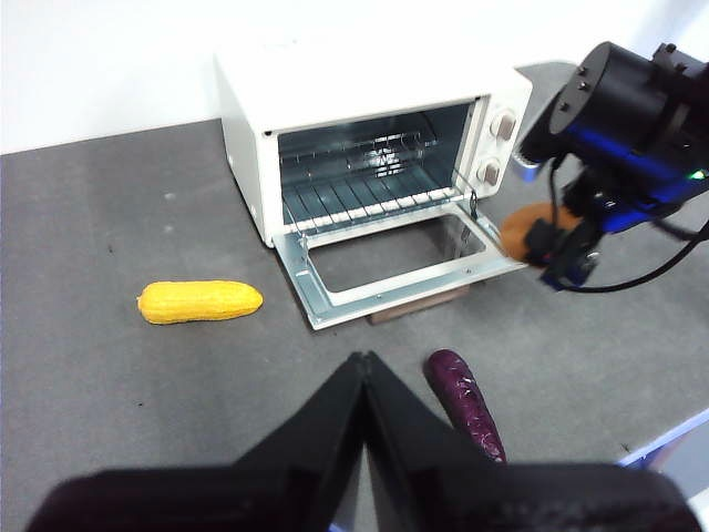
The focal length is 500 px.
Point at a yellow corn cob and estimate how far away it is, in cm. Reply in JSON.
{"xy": [166, 302], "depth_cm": 56.3}
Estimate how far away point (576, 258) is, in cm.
42.2
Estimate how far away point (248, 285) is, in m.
0.600
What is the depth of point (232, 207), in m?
0.736
